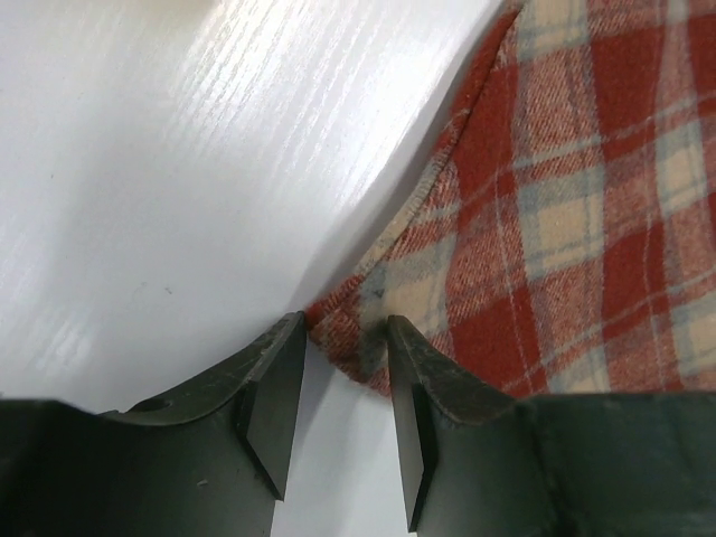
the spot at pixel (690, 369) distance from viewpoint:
10.1in.
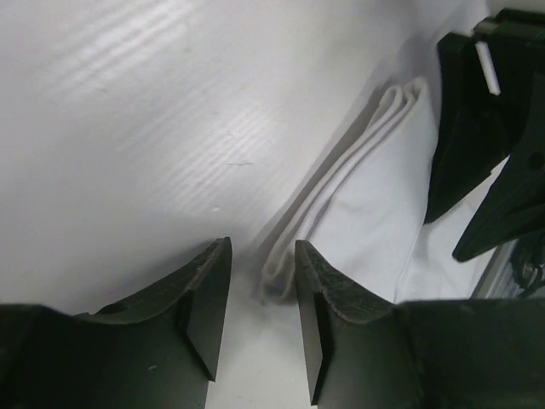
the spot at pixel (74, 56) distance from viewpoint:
4.2in.
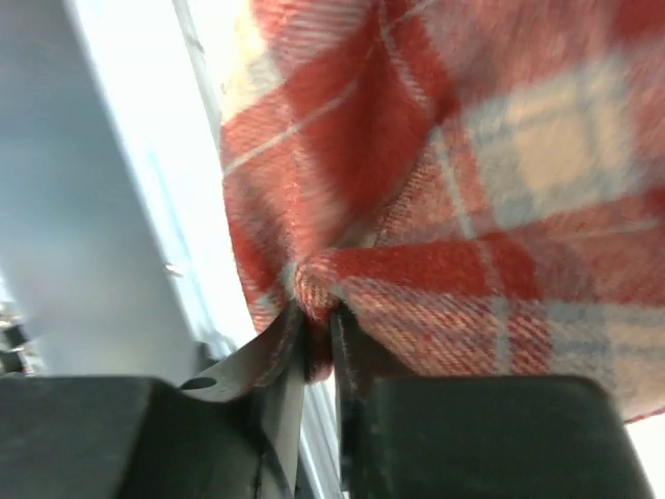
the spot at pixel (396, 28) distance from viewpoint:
5.9in.
